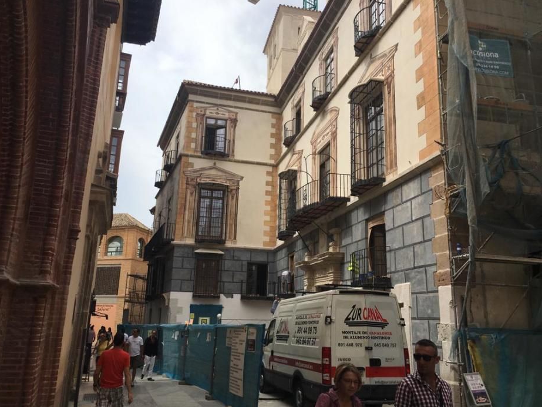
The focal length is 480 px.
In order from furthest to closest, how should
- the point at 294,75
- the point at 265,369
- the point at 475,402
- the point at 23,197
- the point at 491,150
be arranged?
1. the point at 294,75
2. the point at 265,369
3. the point at 491,150
4. the point at 475,402
5. the point at 23,197

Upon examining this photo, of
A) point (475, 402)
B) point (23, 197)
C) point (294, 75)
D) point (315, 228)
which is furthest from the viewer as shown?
point (294, 75)

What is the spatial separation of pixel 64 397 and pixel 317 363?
4949mm

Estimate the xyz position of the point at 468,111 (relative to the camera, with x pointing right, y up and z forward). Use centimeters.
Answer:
(410, 190, 1008)

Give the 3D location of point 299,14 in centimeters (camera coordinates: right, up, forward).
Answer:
(173, 1155, 2973)

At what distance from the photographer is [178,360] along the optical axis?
1637cm

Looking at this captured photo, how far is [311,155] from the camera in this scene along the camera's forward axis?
67.7ft

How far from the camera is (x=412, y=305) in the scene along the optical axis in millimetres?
11811

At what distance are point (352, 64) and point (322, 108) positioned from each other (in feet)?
9.43

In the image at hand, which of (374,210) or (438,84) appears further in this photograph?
(374,210)

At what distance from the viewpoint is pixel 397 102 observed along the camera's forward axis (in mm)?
13744

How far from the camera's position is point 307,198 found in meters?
20.4

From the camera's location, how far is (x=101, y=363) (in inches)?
292

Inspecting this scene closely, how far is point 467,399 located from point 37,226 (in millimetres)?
8248

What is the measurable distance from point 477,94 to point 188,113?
704 inches

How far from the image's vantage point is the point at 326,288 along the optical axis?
12.2m

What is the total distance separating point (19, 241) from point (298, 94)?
19.2 m

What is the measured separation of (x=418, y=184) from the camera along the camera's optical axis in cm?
1211

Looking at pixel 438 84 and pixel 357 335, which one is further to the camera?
pixel 438 84

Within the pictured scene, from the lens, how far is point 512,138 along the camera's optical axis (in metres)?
10.9

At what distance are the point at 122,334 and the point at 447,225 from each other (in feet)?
23.1

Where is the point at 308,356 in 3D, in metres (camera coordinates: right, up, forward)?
(0.78, -3.19, 10.10)

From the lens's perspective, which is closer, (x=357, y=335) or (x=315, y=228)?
(x=357, y=335)
